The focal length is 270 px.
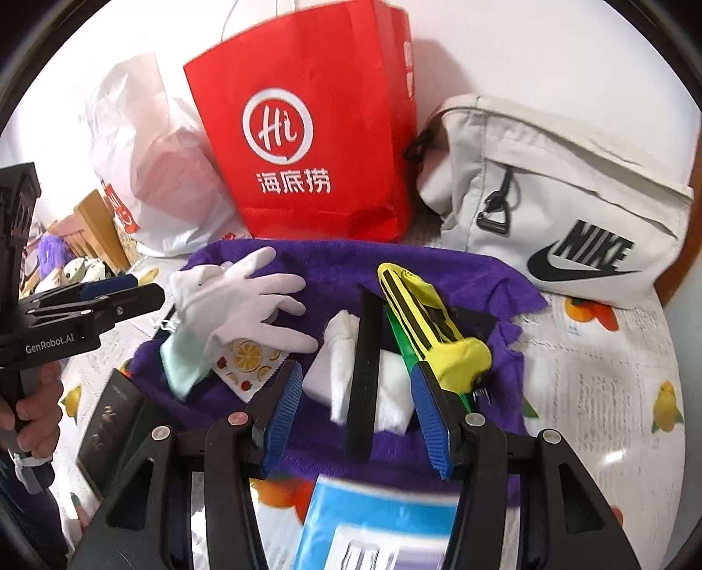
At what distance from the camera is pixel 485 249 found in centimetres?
23.7

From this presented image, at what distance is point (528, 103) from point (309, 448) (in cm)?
42.3

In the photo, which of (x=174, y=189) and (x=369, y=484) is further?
(x=174, y=189)

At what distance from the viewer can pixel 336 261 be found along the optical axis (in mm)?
281

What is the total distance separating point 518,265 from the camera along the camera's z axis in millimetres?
228

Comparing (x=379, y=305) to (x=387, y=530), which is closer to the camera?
(x=387, y=530)

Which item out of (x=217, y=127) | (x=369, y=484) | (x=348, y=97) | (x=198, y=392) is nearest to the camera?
(x=369, y=484)

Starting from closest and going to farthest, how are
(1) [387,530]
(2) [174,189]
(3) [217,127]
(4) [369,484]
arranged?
(1) [387,530] < (4) [369,484] < (3) [217,127] < (2) [174,189]

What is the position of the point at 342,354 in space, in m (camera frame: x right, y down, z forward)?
(-0.010, 0.038, 0.180)

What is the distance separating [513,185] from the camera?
0.193 m

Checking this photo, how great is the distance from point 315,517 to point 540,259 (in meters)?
0.266

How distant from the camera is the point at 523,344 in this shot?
21.2 centimetres

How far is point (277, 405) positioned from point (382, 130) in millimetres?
221

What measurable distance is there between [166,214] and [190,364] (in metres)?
0.216

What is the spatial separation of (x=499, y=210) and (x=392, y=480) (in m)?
0.228

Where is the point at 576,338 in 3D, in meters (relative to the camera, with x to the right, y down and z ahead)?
(0.221, 0.040, 0.203)

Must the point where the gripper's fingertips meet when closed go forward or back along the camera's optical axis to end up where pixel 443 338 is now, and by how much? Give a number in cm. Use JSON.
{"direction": "forward", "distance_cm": 2.5}

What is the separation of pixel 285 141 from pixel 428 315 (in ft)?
0.698

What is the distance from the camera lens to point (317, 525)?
0.100 meters

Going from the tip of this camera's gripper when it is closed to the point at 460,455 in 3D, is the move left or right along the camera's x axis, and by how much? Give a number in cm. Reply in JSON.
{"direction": "right", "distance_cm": 2.8}

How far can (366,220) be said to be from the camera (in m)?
0.278

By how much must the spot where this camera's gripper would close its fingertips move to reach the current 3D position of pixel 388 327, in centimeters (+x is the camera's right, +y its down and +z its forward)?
(2.3, -1.4, 7.3)

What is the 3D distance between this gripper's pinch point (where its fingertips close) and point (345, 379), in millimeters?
50

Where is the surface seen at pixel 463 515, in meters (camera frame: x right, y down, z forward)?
(0.023, 0.046, 0.040)

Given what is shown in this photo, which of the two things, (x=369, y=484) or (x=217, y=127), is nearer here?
(x=369, y=484)

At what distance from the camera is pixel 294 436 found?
0.183 m

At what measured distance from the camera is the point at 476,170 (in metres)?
0.211
